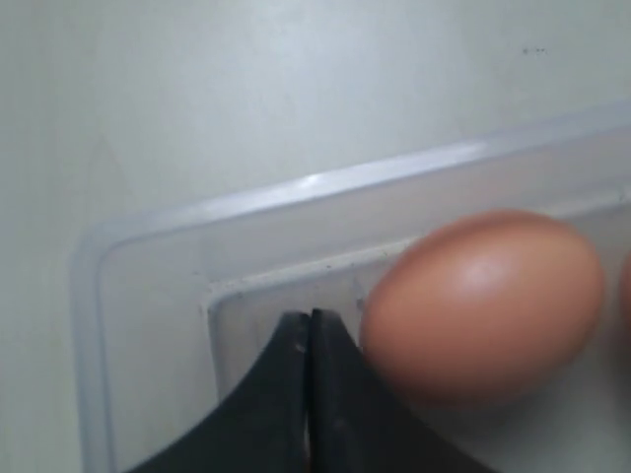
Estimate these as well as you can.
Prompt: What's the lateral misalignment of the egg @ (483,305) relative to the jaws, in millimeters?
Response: 36 mm to the right.

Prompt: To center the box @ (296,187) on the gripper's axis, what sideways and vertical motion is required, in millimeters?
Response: 5 mm to the left, 24 mm up.

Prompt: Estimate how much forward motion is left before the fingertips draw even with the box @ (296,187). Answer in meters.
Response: 0.052 m.

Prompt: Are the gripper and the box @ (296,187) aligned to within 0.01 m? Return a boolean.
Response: False

